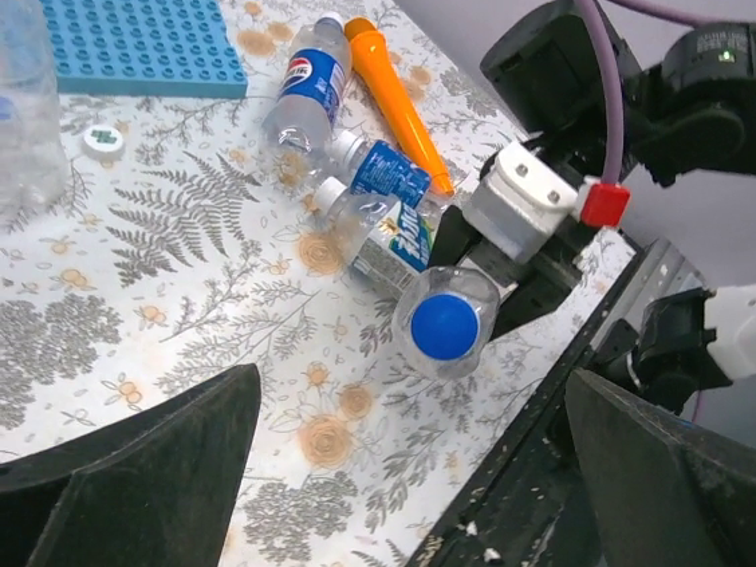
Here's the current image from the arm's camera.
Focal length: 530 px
1. The blue cap at (445, 322) is the target. Which way does the blue-and-white bottle label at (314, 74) have to move in the image to reach it, right or left?
right
2. Left or right: which lateral move takes the gripper toward the labelled bottle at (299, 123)?
left
3. In camera depth, does carrying the blue-and-white bottle label to the blue cap at (445, 322) take it farther from the lens or closer to the lens?
closer
4. Would carrying the blue cap at (445, 322) to the labelled bottle move it farther from the camera or closer to the camera?
farther
